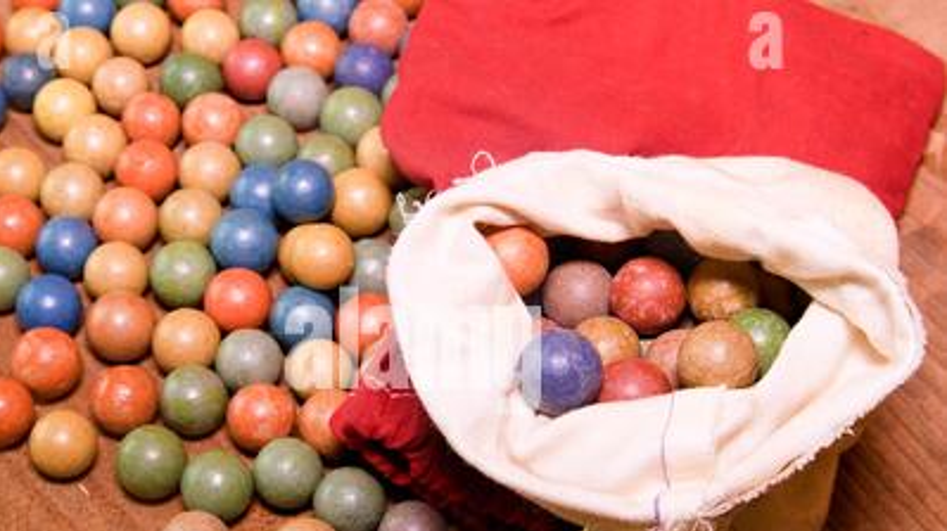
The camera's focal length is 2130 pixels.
Question: depth of the cream canvas bag
Answer: approx. 418 millimetres

